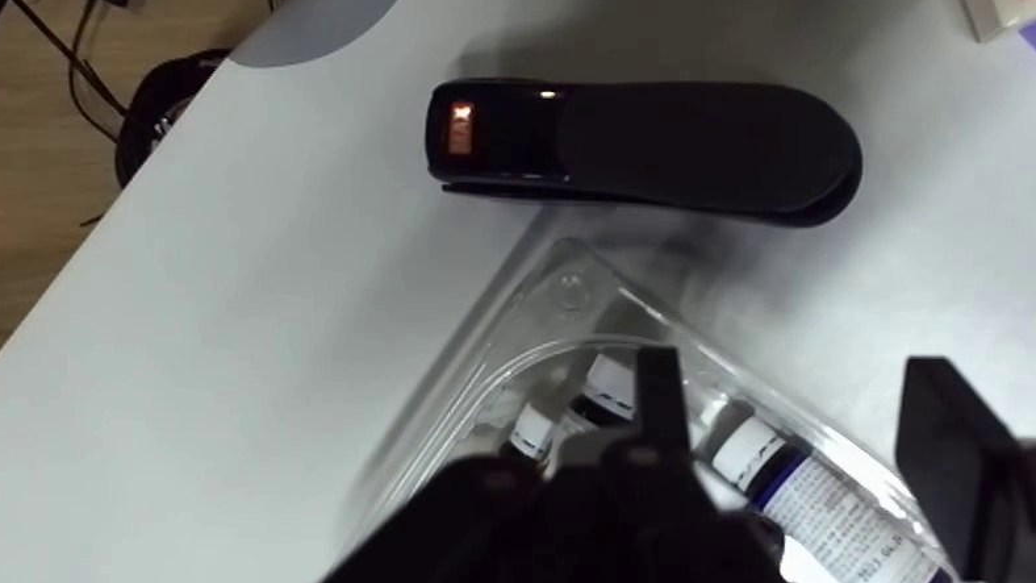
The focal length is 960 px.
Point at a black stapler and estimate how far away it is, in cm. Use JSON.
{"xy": [742, 152], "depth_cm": 26.9}
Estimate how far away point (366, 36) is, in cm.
33.1
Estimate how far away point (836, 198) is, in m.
0.28
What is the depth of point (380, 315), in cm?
33.7
